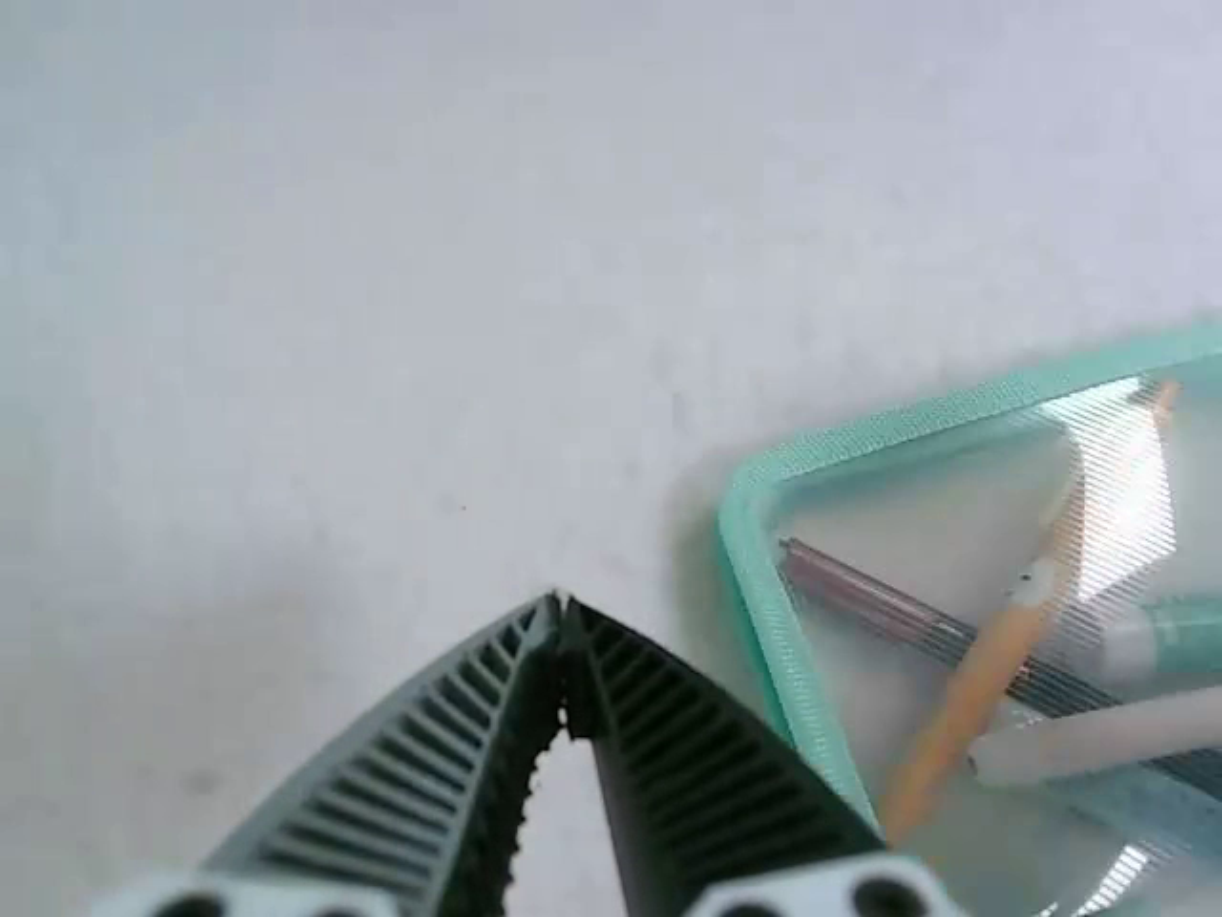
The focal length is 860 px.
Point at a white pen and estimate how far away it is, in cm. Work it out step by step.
Location: (1098, 734)
Endpoints: (1093, 712), (1105, 768)
Size in the image = sqrt((1105 - 1093)^2 + (768 - 712)^2) = 57 px
True size: about 1.2 cm
Distance from the camera = focal length * true size / size in the image = 860 * 1.2 / 57 = 18.1 cm
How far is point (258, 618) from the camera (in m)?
0.227
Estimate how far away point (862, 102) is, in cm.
28.1
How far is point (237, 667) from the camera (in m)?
0.222
